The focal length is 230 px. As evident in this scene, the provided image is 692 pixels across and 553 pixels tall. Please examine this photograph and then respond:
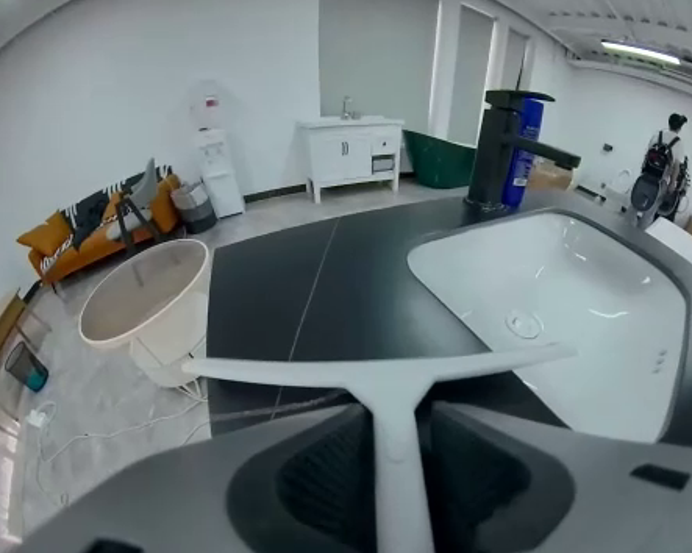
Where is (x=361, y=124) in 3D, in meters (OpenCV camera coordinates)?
(0.100, -1.467, 2.083)

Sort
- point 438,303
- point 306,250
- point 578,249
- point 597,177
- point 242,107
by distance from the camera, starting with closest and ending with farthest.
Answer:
1. point 438,303
2. point 306,250
3. point 578,249
4. point 242,107
5. point 597,177

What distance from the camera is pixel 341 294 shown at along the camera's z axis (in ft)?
0.634

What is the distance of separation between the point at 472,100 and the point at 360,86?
1.783 meters

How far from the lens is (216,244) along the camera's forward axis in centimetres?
190.9

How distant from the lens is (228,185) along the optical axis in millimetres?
2170

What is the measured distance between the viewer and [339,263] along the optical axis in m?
0.230

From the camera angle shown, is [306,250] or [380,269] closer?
[380,269]

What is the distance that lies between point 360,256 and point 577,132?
5.883m

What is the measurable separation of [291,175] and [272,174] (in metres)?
0.204

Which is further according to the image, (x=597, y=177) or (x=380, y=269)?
(x=597, y=177)

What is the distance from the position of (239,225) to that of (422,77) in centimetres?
279.9

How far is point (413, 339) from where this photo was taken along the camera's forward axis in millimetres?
150

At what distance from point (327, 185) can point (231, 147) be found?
3.447ft

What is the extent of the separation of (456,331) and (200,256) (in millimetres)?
1144

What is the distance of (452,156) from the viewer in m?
2.291

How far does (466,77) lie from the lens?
8.202 ft

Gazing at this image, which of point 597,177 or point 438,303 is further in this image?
point 597,177

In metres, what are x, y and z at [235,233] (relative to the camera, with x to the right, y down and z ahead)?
(-0.968, -0.374, 2.027)

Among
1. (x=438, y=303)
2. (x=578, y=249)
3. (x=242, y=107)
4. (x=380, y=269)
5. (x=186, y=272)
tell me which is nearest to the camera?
(x=438, y=303)

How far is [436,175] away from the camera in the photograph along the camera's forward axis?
2511 mm

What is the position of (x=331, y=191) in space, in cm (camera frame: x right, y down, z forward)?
(-17.7, -96.6, 265.3)

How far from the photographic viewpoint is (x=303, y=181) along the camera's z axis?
2669 millimetres
